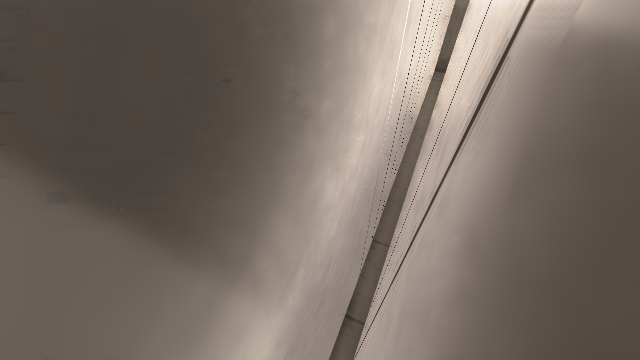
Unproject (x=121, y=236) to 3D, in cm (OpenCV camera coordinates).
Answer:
(-4.6, 1.3, 6.4)

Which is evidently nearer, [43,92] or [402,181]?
[43,92]

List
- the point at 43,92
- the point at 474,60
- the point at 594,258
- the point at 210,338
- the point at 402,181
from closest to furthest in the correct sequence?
1. the point at 594,258
2. the point at 43,92
3. the point at 210,338
4. the point at 474,60
5. the point at 402,181

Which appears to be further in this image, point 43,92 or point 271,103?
point 271,103

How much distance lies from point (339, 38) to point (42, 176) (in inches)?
5.48

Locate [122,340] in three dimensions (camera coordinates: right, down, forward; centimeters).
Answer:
(-5.3, 4.3, 7.3)

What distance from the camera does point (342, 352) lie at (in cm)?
86.2

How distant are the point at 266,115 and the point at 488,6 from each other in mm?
167

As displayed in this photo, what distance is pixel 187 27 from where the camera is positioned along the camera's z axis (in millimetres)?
63

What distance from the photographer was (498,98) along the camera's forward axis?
0.064 meters

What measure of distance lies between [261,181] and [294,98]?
0.040m

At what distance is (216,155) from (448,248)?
0.230ft

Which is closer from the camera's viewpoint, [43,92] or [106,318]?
[43,92]

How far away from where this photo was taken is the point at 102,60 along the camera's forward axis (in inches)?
1.94

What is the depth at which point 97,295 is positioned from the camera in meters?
0.062

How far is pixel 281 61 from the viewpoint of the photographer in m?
0.103

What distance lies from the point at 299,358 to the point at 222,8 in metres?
0.383

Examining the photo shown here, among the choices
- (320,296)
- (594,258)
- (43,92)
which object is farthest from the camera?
(320,296)

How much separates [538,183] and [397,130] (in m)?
0.637

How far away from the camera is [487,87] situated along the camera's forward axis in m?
0.082

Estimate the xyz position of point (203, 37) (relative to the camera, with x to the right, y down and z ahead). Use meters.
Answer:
(-0.029, -0.035, 0.068)

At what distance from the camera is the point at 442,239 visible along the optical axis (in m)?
0.075

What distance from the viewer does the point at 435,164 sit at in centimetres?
18.0
